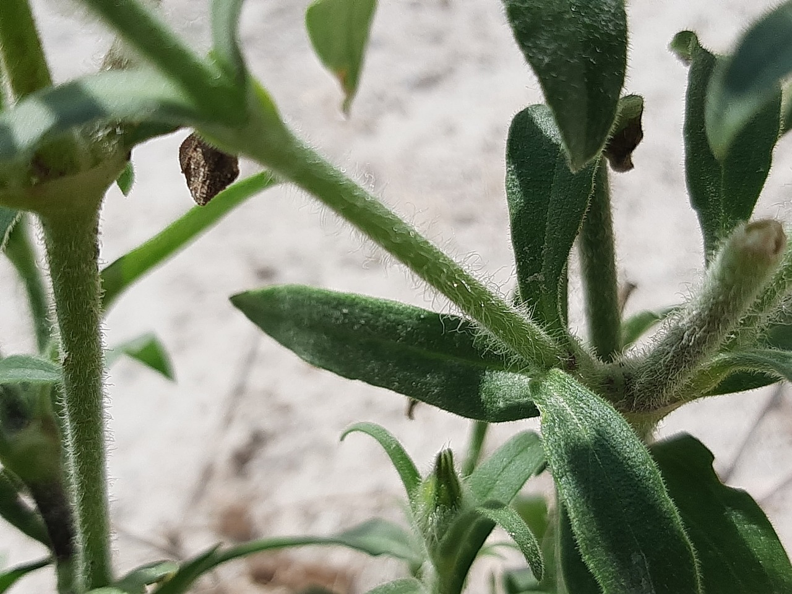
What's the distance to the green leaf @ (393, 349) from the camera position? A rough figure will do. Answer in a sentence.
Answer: Relative to the camera, the green leaf @ (393, 349) sits at a depth of 124 millimeters.
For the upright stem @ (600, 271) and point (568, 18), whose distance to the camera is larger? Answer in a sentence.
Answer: Of the upright stem @ (600, 271) and point (568, 18), the camera is farther from the upright stem @ (600, 271).
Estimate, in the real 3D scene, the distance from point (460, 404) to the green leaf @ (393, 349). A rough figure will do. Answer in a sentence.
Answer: Point (460, 404) and the green leaf @ (393, 349) are 9 millimeters apart.
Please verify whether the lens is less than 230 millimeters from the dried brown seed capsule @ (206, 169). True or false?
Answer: True
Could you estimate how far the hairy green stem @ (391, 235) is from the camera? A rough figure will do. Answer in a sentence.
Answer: The depth of the hairy green stem @ (391, 235) is 111 millimeters.
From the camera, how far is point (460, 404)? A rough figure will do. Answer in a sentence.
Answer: The range from the camera to point (460, 404) is 122 millimeters.
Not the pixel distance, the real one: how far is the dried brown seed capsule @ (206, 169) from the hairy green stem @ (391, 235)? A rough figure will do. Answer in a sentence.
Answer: The vector from the dried brown seed capsule @ (206, 169) to the hairy green stem @ (391, 235) has a length of 26 millimeters.
